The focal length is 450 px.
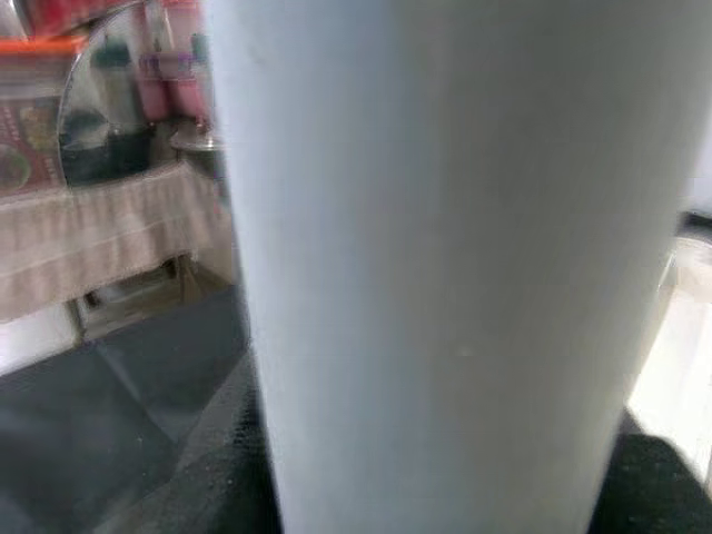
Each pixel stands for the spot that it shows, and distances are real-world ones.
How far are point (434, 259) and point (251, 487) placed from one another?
4.5cm

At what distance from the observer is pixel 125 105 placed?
35.37 inches

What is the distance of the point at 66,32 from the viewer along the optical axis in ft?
2.637

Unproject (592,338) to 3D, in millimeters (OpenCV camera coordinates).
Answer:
(27, 9, 51)

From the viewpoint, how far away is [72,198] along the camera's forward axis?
0.876m

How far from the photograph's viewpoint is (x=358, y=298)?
0.159ft

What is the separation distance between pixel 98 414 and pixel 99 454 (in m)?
0.045

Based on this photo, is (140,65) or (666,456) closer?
(666,456)

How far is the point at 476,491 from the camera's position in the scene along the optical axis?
5.9cm

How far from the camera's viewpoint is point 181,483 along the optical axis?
0.214 ft

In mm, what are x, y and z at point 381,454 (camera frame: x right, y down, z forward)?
(3, 24, 57)

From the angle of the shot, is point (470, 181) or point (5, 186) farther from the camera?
point (5, 186)

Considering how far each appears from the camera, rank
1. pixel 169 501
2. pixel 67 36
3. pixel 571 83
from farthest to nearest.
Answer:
pixel 67 36 → pixel 169 501 → pixel 571 83

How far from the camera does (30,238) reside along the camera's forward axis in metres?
0.855

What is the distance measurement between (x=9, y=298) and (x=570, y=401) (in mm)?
1071

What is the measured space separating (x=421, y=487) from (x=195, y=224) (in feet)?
3.588

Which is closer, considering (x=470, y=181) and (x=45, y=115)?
(x=470, y=181)

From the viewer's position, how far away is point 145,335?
0.450 metres

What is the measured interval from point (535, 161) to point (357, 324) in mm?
25

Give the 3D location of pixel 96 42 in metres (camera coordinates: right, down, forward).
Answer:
(-0.483, -0.411, 0.832)

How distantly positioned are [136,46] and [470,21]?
1042 mm

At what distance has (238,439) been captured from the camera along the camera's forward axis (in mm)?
68

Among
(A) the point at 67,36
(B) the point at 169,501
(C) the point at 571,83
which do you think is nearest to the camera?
(C) the point at 571,83
